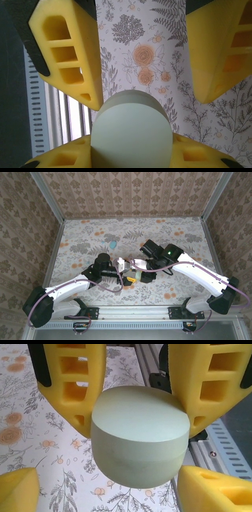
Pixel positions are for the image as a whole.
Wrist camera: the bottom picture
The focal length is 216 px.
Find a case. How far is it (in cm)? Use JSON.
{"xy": [140, 436], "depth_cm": 7.2}
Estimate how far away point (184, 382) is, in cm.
8.7
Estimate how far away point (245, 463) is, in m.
0.34
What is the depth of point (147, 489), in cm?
29.8
